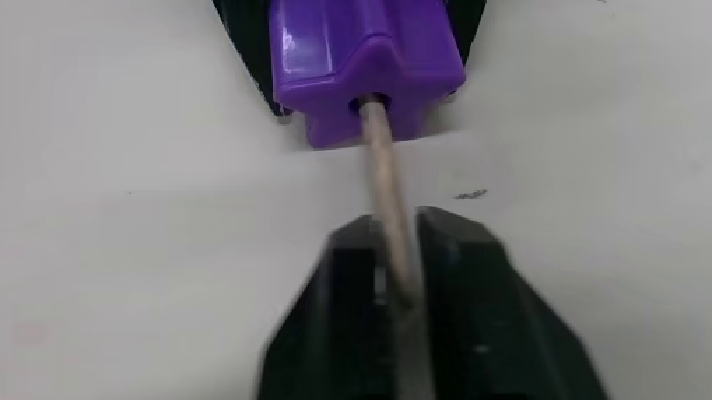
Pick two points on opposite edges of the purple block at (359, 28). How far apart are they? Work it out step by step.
Physical size ≈ 3.2 cm
Edges: (270, 37), (447, 20)
Apparent size = √((447 − 270)² + (37 − 20)²) = 178 px
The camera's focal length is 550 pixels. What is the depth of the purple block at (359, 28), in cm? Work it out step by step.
Depth = focal length × physical size / apparent size = 550 × 3.2 / 178 = 9.9 cm
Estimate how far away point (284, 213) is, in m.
0.104
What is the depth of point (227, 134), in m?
0.110
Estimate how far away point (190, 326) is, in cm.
9.6
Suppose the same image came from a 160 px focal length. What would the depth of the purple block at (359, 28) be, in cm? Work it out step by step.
Depth = focal length × physical size / apparent size = 160 × 3.2 / 178 = 2.9 cm
